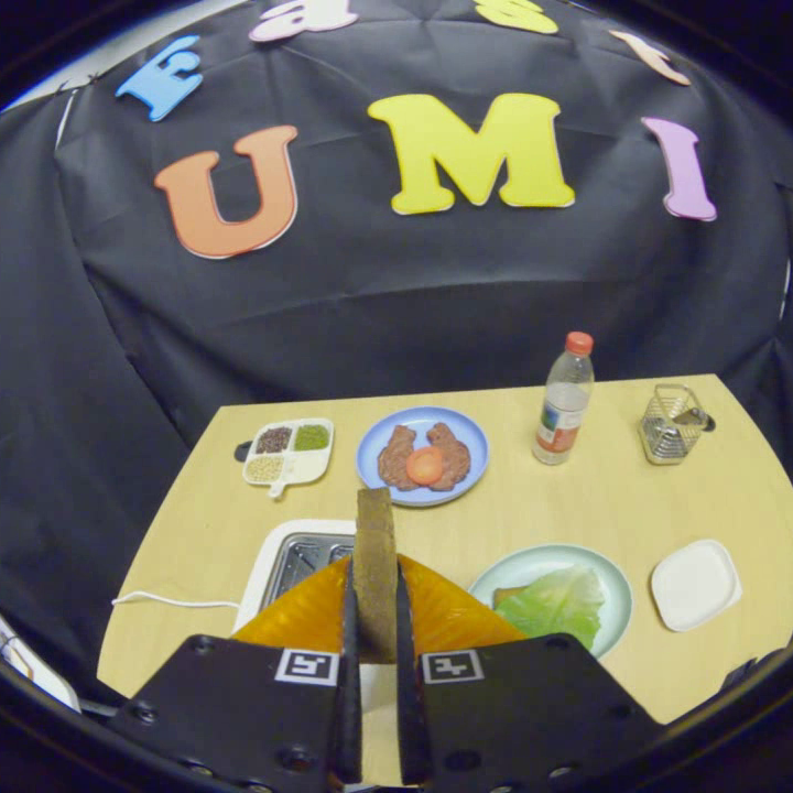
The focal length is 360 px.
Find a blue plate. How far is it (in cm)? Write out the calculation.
Pixel: (417, 416)
Edges: (357, 456), (488, 456)
Apparent span = 488 − 357 = 131 px
Physical span ≈ 20.7 cm
Distance = focal length × physical span ÷ apparent span = 360 × 20.7 ÷ 131 = 56.9 cm
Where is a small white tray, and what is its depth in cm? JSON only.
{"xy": [305, 464], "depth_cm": 56.5}
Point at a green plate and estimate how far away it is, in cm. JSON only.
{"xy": [530, 563], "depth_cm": 35.9}
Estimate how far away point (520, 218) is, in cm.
55.1
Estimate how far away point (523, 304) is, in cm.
66.5
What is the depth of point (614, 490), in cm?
43.2
